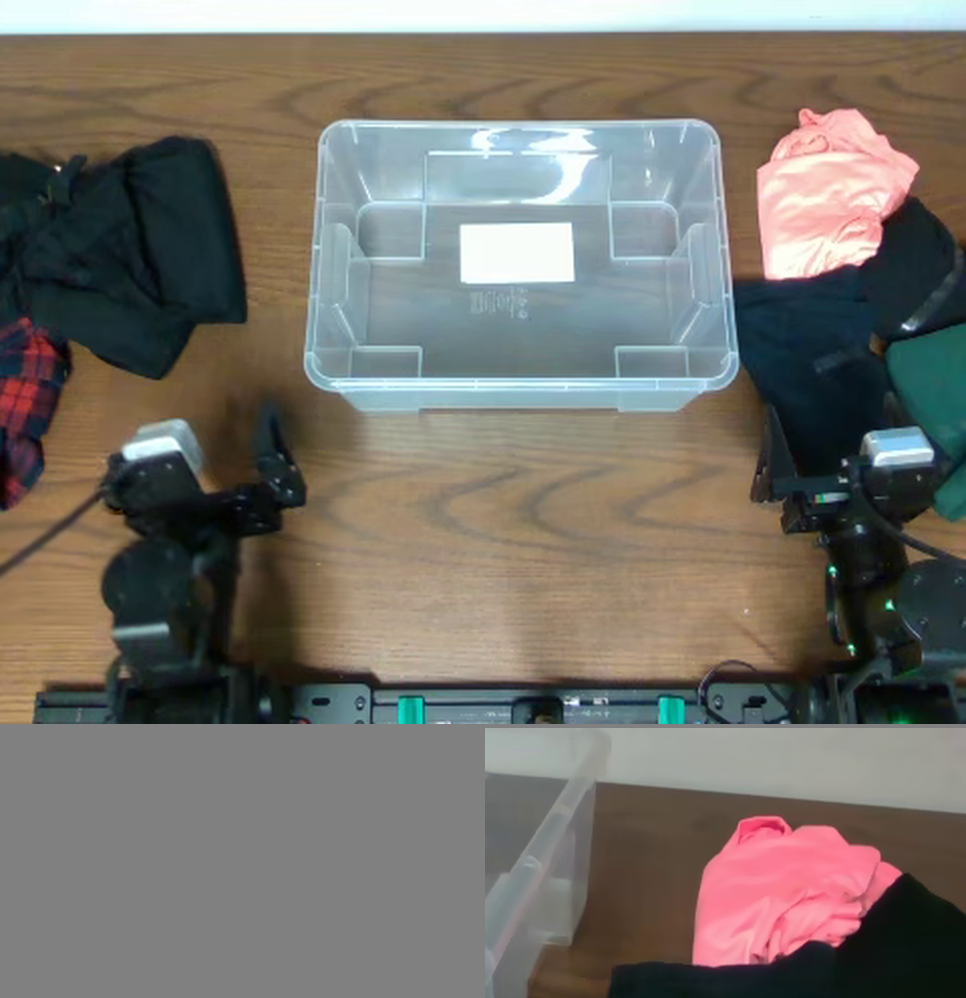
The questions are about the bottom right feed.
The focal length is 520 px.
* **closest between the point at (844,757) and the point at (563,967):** the point at (563,967)
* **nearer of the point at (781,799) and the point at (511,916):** the point at (511,916)
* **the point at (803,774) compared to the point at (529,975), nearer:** the point at (529,975)
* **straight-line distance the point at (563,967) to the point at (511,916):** 0.180 m
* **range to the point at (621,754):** 0.602 m
